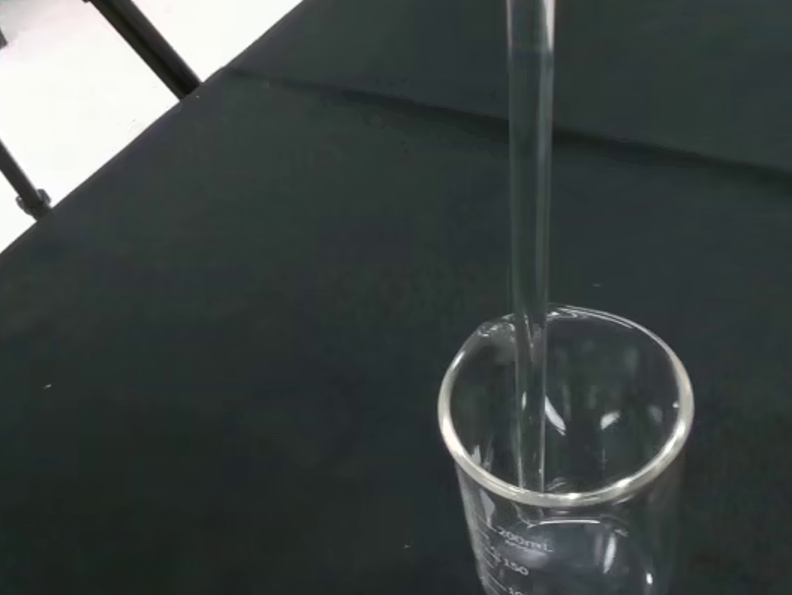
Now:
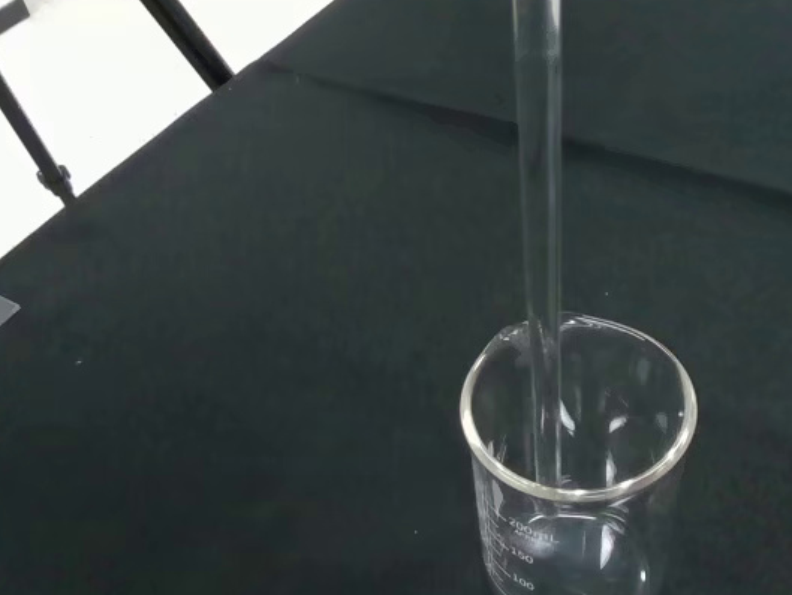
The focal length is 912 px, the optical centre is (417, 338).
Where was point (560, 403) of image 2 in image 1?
[546, 401]
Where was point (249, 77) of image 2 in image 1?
[216, 83]
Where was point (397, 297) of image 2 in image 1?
[378, 301]
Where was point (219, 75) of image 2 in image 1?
[185, 84]
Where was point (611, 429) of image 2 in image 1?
[603, 426]
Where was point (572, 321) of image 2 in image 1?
[555, 313]
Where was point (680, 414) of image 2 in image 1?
[675, 405]
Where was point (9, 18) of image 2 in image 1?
out of view
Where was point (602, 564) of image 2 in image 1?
[606, 569]
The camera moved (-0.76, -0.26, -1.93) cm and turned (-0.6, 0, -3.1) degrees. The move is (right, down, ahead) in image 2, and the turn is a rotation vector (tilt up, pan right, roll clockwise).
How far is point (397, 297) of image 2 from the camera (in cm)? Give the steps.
Match in image 1: (378, 301)
Lens distortion: small
Corrected for the turn = (378, 301) rotated by (0.6, 0, 3.1) degrees = (380, 289)
Parallax in x = 380 - 397 = -17 px
Pixels from centre = 380 - 417 = -37 px
Depth = (focal length × move right - pixels from centre × move ahead) / parallax = (912 × (-0.76) - (-37) × (-1.93)) / (-17) = (-693.12 - 71.41) / (-17) = -764.53 / (-17) = 45.0 cm
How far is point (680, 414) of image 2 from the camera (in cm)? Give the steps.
Match in image 1: (675, 405)
Lens distortion: small
Corrected for the turn = (675, 405) rotated by (0.6, 0, 3.1) degrees = (671, 409)
Parallax in x = 671 - 680 = -9 px, too small to triangulate
Depth by eye ≈ 26.3 cm
